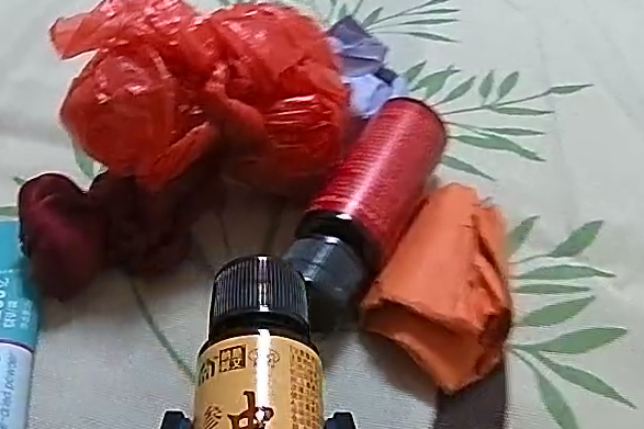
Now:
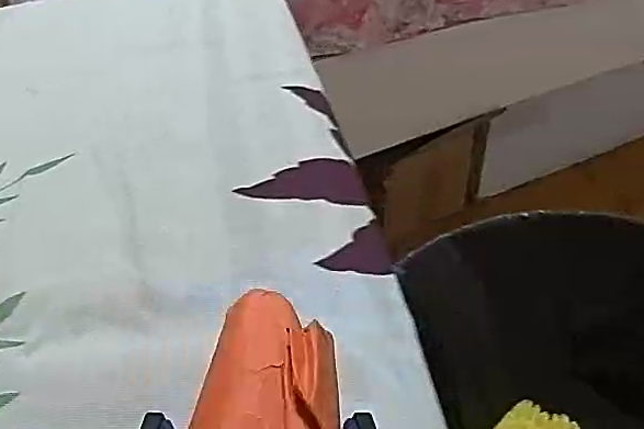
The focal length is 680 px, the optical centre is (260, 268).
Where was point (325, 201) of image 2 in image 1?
out of view
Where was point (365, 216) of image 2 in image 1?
out of view
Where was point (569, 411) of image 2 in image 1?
out of view
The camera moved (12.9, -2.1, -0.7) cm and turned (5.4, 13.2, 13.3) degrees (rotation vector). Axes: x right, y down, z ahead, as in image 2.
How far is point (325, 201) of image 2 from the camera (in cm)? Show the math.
Match in image 1: out of view, so can't triangulate
Estimated depth ≈ 24.3 cm
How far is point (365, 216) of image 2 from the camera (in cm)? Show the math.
Match in image 1: out of view, so can't triangulate
Estimated depth ≈ 24.0 cm
